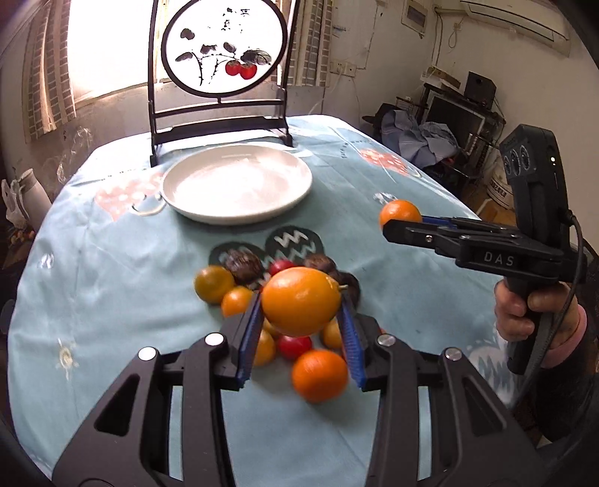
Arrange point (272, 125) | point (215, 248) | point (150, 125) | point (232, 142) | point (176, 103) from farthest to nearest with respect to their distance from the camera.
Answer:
point (176, 103) > point (272, 125) > point (232, 142) > point (150, 125) > point (215, 248)

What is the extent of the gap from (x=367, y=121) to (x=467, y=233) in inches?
54.66

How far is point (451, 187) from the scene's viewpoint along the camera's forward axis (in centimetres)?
102.7

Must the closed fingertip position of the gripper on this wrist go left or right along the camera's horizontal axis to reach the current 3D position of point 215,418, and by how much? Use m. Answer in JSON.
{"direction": "left", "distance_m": 0.020}

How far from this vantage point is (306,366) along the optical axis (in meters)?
0.16

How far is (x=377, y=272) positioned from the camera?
0.28 m

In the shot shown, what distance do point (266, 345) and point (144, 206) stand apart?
29.7 cm

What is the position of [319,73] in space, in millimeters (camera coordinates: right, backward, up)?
(97, -922, 810)

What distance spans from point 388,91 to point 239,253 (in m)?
1.59

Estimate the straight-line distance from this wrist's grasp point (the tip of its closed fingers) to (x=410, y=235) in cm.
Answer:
9.1

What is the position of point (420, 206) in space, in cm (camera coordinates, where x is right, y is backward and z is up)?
(23.7, -40.6, 6.0)

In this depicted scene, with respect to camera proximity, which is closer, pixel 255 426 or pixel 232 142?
pixel 255 426

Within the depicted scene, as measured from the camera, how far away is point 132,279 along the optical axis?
218 millimetres

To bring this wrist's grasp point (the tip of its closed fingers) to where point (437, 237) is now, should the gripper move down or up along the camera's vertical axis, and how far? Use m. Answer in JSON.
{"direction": "up", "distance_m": 0.035}

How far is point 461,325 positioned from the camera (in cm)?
22.0

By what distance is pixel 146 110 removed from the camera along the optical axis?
0.80 meters

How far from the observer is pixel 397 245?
318 millimetres

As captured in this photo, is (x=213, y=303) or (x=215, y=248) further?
(x=215, y=248)

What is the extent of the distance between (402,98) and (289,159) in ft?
4.65

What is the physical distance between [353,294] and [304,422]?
137 mm

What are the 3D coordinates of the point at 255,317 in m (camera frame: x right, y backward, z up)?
(-0.019, -0.094, -0.034)

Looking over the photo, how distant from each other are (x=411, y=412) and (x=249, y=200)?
0.35m

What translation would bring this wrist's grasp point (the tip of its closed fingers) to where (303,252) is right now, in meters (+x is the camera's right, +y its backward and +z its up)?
(0.005, -0.164, 0.016)

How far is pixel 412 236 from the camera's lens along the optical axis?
152mm

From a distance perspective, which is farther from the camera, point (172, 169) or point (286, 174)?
point (286, 174)

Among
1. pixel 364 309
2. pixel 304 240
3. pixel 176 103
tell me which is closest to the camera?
pixel 364 309

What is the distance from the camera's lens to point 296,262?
28.2 cm
